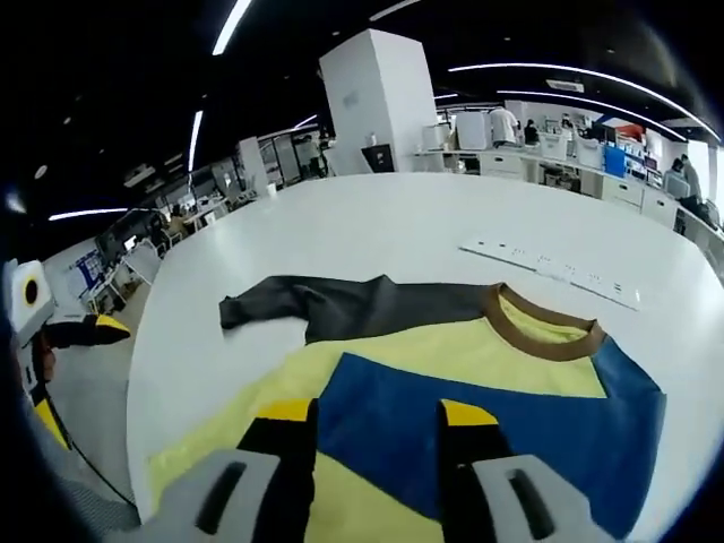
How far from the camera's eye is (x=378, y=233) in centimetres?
45.1

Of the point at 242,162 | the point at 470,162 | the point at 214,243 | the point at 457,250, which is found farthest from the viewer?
the point at 242,162

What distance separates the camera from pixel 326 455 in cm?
14.0

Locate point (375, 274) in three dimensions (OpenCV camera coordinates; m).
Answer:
(0.003, -0.022, 0.329)

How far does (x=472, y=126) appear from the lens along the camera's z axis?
164.0 cm

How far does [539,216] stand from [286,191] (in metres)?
1.408

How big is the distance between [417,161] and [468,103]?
175.70 inches

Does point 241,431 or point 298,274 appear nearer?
point 241,431

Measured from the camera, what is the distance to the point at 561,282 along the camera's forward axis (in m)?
0.237

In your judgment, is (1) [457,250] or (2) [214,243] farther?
(2) [214,243]

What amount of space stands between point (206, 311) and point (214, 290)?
0.258ft

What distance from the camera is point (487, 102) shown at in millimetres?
4166

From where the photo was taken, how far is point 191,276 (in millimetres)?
513

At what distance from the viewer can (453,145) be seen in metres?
1.965

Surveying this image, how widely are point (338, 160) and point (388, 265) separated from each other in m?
1.631

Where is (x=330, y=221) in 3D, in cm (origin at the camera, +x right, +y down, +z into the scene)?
(-10.7, -17.7, 58.5)

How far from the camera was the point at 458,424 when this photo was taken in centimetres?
7.9
